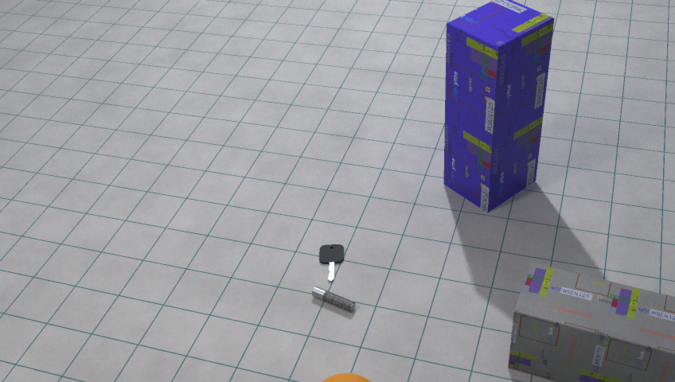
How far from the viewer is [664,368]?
0.62 metres

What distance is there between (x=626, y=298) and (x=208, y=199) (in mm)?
468

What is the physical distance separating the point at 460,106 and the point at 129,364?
0.41m

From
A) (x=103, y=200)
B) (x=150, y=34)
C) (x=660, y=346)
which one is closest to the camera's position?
(x=660, y=346)

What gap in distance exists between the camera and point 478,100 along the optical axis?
2.551 ft

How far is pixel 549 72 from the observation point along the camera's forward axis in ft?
3.46

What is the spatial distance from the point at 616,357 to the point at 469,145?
10.85 inches

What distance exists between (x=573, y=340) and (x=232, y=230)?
385 millimetres

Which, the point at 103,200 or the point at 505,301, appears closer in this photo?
the point at 505,301

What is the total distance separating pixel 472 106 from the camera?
789mm

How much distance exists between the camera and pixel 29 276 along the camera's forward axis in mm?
831

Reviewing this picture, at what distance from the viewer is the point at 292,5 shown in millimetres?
1255

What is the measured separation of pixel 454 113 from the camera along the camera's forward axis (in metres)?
0.82

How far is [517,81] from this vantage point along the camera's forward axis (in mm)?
768

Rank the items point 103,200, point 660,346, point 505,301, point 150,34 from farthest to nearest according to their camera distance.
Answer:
point 150,34 → point 103,200 → point 505,301 → point 660,346

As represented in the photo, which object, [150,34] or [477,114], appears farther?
[150,34]

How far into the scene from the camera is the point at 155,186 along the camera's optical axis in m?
0.93

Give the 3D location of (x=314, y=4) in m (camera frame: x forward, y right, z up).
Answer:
(1.252, -0.037, 0.295)

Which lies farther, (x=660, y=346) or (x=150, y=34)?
(x=150, y=34)

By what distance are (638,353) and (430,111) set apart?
0.46 meters

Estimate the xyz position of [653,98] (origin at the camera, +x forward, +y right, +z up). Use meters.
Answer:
(0.991, 0.396, 0.116)

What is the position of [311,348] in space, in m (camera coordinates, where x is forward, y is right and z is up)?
(0.730, -0.024, -0.146)

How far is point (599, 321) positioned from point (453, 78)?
285mm
